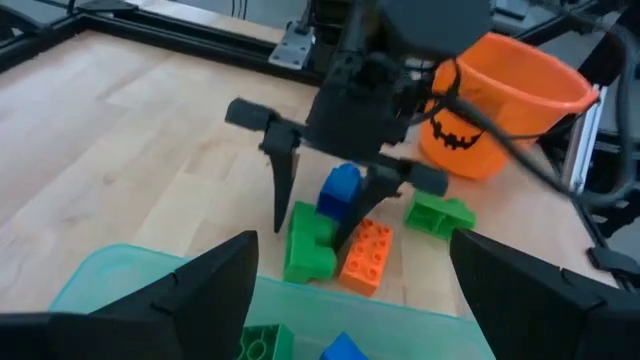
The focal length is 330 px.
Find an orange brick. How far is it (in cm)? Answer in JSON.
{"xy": [363, 268], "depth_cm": 26.6}
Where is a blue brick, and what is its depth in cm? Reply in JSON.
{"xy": [341, 186], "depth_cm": 28.2}
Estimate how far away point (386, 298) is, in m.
0.27
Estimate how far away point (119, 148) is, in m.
0.33
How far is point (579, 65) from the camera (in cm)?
43.3
